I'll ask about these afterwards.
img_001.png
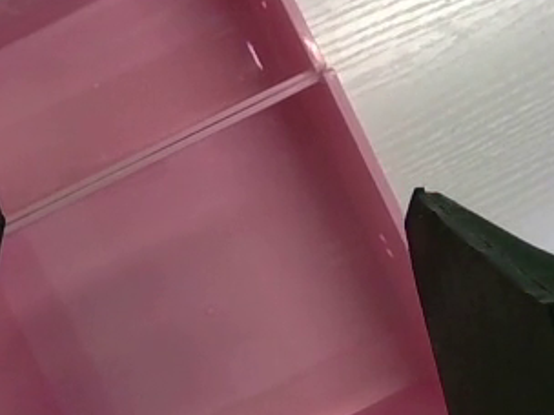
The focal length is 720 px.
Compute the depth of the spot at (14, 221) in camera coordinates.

approx. 24.6 centimeters

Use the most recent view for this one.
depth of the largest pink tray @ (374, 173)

approx. 24.9 centimeters

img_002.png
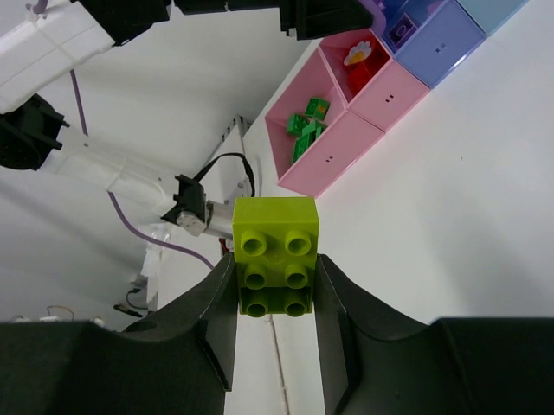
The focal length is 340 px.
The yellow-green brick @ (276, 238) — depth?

approx. 12.3 centimeters

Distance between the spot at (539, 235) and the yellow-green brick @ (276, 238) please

approx. 26.6 centimeters

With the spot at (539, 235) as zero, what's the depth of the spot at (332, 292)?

approx. -18.1 centimeters

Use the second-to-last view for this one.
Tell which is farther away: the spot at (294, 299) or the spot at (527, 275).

the spot at (294, 299)

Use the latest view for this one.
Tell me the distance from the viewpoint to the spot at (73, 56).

approx. 36.6 centimeters

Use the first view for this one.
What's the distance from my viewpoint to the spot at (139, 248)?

approx. 31.6 centimeters

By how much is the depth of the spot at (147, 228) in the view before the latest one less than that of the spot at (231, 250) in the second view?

38.1 centimeters

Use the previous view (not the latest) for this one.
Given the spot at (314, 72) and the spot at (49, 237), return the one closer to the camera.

the spot at (314, 72)

